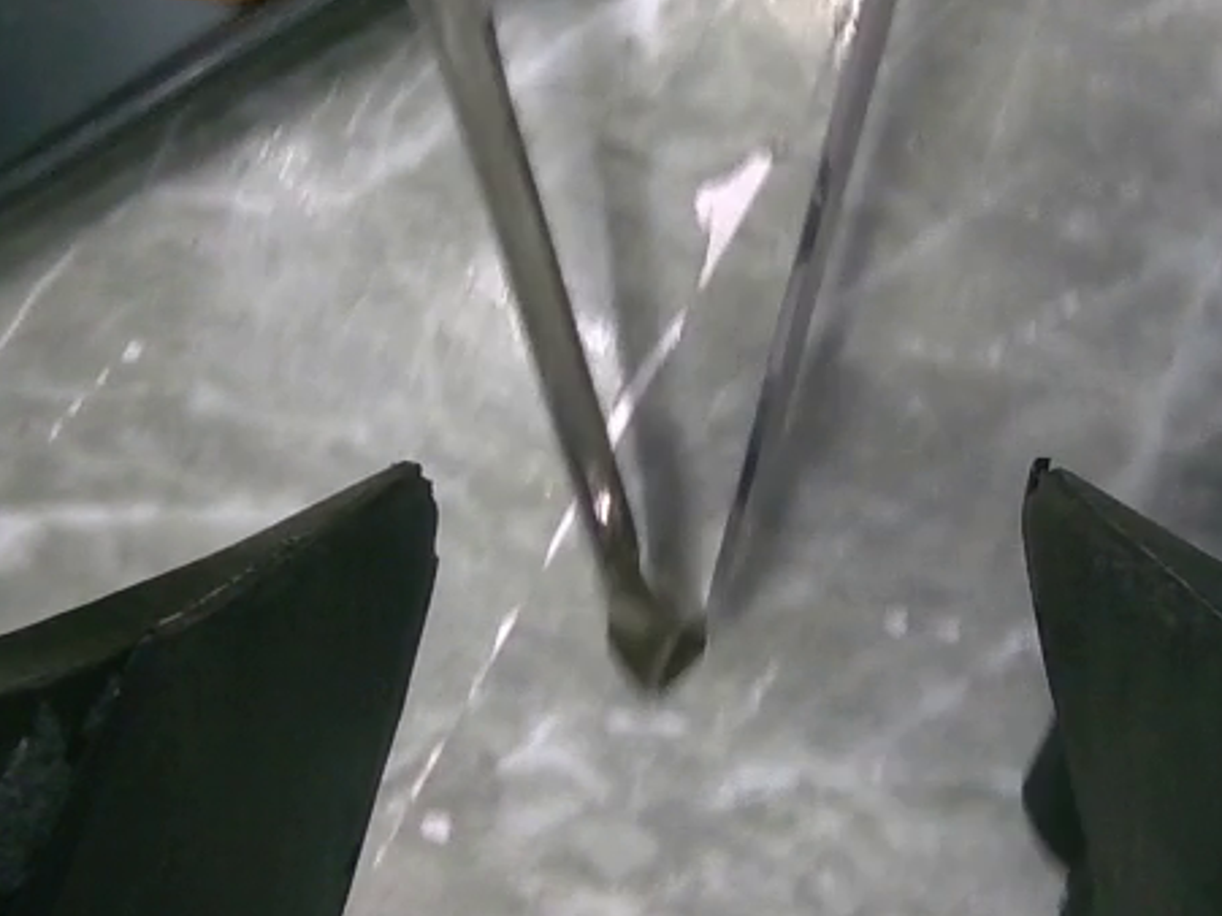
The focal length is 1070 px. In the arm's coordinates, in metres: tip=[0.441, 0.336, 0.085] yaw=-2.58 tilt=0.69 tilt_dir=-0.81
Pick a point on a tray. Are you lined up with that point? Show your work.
Tray: at (25, 50)
Where the gripper would land if it went straight down: (794, 387)
Error right in the picture ≈ -0.158 m
Error up in the picture ≈ 0.066 m
Picture right, in the arm's axes = (cos(yaw), sin(yaw)) = (cos(-2.58), sin(-2.58)) = (-0.846, -0.533)
Picture up, in the arm's axes = (-sin(yaw), cos(yaw)) = (0.533, -0.846)
Move = error right × picture right + error up × picture up = -0.158 × (-0.846, -0.533) + 0.066 × (0.533, -0.846) = (0.169, 0.028) m
New position = tip + move = (0.441, 0.336) + (0.169, 0.028) = (0.610, 0.364) m
Length of the move = √(0.169² + 0.028²) = 0.171 m
Lined up (within 0.02 m)? 0.171 ≥ 0.02, so no
